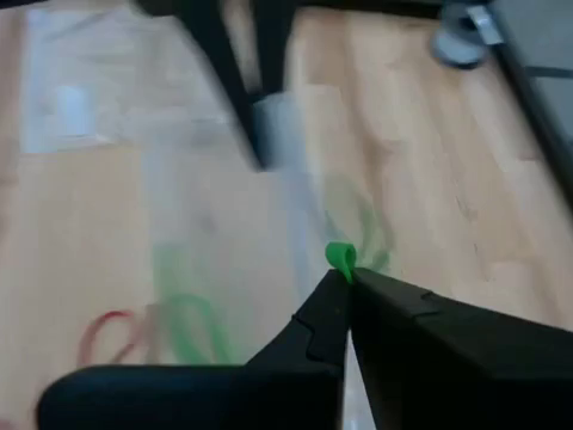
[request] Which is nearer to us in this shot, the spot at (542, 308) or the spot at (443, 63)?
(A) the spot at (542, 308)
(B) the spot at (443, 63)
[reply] A
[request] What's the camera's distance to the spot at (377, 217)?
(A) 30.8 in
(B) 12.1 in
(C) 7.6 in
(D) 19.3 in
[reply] B
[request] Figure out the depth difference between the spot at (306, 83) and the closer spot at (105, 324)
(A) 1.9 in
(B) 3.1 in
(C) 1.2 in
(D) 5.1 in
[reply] D
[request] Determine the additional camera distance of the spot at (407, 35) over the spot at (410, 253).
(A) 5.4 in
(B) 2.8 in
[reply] A
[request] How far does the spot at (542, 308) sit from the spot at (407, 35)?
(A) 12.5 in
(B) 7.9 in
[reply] A
